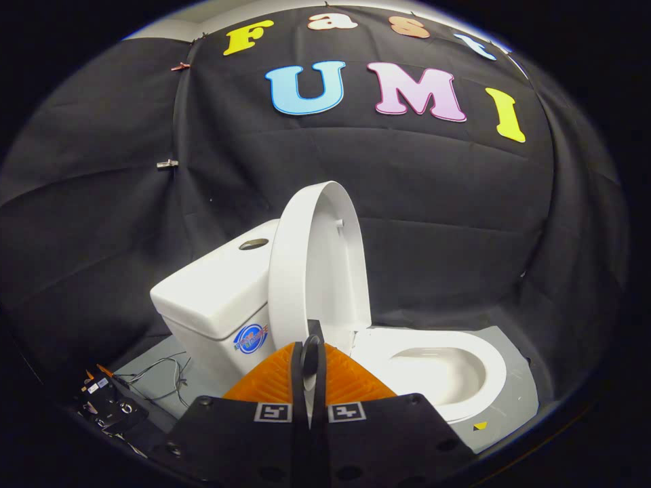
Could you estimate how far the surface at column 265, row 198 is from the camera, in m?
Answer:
0.748 m.
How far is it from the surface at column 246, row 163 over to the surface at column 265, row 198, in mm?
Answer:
162 mm.
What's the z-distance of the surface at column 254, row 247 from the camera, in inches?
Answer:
10.8 in.
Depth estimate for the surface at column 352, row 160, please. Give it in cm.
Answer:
64.5 cm.
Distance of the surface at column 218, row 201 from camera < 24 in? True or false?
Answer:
False.
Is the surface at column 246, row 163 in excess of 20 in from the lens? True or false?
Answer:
True.
